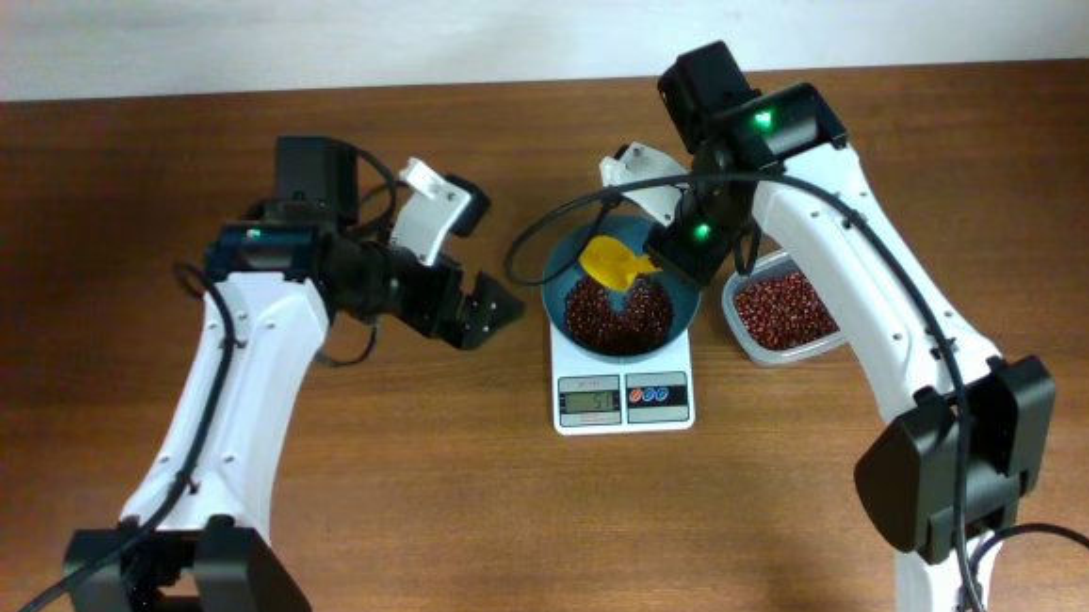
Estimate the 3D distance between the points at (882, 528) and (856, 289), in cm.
16.1
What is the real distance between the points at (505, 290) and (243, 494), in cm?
32.7
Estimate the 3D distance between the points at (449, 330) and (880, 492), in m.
0.37
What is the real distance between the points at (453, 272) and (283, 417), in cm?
21.5
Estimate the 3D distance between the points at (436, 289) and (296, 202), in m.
0.13
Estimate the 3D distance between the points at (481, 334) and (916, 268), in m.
0.36
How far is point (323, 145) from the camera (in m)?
0.62
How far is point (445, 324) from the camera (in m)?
0.71
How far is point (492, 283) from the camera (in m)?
0.70
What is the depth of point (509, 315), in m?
0.76
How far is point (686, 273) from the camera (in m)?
0.72
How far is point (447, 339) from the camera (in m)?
0.72
